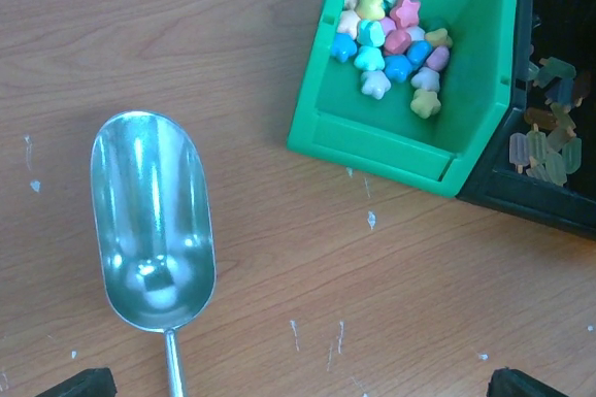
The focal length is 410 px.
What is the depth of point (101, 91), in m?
0.272
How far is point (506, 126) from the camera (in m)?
0.244
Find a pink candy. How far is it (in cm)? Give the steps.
Location: (404, 18)
Endpoints: (389, 14), (418, 14)
Span in the image = 418 - 389 = 29 px
Real span: about 2.2 cm
Distance = focal length * real span / span in the image = 410 * 2.2 / 29 = 31.1 cm
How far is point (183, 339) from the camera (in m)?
0.242
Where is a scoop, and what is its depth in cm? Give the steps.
Location: (151, 203)
Endpoints: (106, 286), (215, 272)
Span in the image = sqrt((215 - 106)^2 + (286 - 272)^2) = 110 px
Real span: about 5.7 cm
Distance = focal length * real span / span in the image = 410 * 5.7 / 110 = 21.2 cm
